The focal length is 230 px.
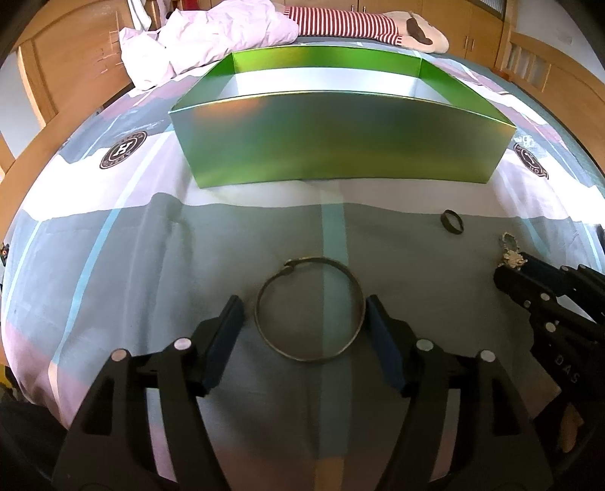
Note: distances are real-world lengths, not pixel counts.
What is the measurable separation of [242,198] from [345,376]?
0.442 feet

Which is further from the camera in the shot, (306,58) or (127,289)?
(306,58)

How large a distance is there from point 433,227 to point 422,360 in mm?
113

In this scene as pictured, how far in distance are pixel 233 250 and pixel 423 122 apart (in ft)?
0.504

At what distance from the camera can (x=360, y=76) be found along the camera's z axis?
0.260 meters

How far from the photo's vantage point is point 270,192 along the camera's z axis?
168 mm

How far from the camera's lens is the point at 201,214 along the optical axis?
158mm

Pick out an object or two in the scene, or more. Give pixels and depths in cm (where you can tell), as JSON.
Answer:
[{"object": "small dark ring", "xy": [452, 221]}, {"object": "crumpled pink blanket", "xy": [212, 42]}, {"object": "patterned bedspread", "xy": [114, 246], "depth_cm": 14.5}, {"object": "thin metal bangle", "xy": [308, 310]}, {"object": "open green box", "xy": [340, 140], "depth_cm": 14.4}]

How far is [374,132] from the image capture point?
5.46 inches

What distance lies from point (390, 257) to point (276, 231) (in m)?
0.073

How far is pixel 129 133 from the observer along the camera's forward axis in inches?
10.13

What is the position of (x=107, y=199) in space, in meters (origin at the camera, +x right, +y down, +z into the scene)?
(-0.204, -0.043, 0.177)

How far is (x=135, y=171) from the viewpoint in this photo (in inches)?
7.79

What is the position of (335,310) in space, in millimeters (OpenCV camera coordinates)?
(18, 38, 120)

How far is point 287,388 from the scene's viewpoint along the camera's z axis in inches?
3.80

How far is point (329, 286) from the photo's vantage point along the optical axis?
0.127m

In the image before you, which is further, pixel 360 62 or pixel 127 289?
pixel 360 62

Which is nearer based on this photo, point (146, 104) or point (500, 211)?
point (500, 211)
